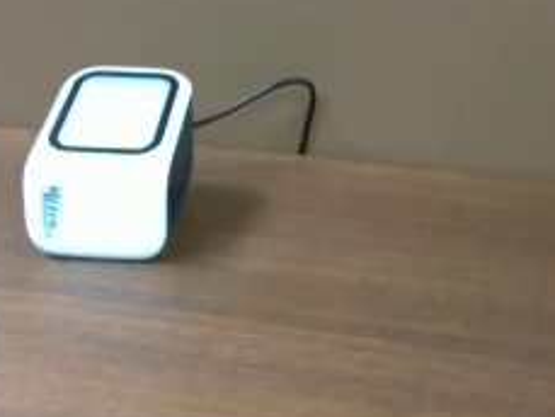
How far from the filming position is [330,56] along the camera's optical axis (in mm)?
607

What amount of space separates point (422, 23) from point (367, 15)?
4.2 cm

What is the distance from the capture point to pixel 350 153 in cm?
64.1

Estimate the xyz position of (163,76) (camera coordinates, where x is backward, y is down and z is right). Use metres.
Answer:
(-0.547, -0.091, -0.077)

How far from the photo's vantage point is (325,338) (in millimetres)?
428

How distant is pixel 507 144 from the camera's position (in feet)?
1.99

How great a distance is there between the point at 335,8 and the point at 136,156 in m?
0.20

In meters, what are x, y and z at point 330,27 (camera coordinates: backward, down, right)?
(-0.596, -0.138, 0.042)

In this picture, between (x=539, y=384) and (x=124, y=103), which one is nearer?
(x=539, y=384)

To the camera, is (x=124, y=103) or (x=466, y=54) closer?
(x=124, y=103)

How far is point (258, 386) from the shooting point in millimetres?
393

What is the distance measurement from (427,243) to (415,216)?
0.04 meters

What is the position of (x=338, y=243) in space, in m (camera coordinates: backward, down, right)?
(-0.517, 0.023, 0.041)

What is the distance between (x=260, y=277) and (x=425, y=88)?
21.9 cm

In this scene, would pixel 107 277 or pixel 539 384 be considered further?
pixel 107 277

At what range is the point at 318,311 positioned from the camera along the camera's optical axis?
44.9 centimetres

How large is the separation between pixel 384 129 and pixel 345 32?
0.274ft

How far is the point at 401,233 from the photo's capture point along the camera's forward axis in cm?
53.0

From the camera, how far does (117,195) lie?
48.2cm

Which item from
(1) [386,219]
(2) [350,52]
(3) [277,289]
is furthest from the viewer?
(2) [350,52]

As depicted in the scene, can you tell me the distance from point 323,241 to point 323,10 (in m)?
0.18

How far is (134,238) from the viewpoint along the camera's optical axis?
49.3cm

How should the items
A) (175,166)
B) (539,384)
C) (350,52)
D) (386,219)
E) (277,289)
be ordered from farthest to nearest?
(350,52)
(386,219)
(175,166)
(277,289)
(539,384)
